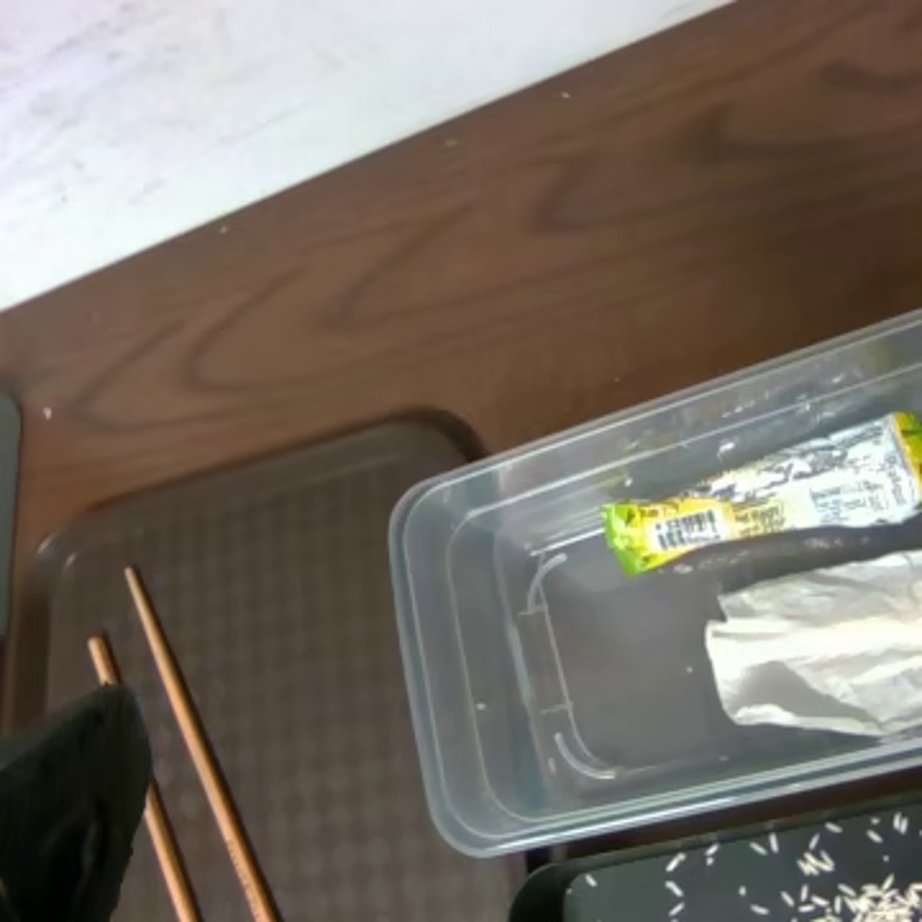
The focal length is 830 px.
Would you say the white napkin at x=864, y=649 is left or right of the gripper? Right.
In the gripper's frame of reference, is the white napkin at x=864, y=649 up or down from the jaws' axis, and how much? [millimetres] 129mm down.
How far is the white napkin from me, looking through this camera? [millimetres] About 319mm.
